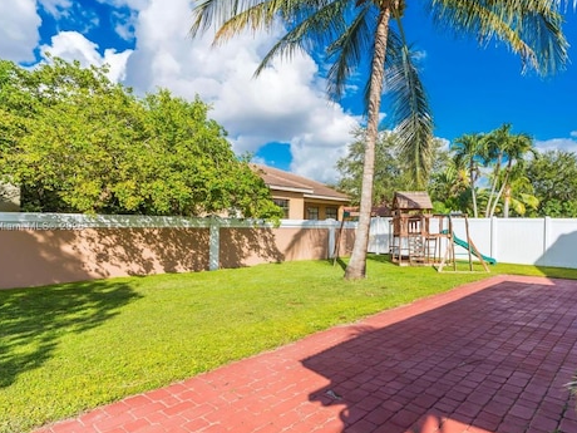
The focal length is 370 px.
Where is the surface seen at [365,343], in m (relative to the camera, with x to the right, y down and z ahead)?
(1.12, 1.82, 5.11)

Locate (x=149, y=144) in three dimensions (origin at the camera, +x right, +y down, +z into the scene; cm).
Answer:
(-366, -190, 1034)

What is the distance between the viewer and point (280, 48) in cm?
1147

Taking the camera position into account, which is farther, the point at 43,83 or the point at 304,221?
the point at 304,221

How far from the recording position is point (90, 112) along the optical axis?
9.93m

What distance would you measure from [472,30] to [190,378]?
10515 mm

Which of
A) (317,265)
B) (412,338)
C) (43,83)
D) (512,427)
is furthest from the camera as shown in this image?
(317,265)

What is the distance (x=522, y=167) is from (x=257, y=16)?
1938cm

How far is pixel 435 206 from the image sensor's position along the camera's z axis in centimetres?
2213

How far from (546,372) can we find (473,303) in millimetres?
3776

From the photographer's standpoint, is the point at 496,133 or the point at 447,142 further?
the point at 447,142

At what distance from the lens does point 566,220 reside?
42.5ft

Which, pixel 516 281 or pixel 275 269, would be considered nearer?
pixel 516 281

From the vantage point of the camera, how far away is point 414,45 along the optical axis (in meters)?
11.7

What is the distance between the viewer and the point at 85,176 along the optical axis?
31.1ft

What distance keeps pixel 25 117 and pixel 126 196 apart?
322 cm

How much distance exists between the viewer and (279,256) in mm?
15635

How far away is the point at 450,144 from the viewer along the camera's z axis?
23.3 meters

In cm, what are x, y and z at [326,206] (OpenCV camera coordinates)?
(259, -63, 2392)

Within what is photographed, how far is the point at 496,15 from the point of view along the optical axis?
896 cm

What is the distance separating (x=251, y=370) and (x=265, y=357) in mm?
450

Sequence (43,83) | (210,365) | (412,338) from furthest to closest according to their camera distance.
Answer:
(43,83) → (412,338) → (210,365)

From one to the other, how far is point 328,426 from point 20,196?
1246 centimetres
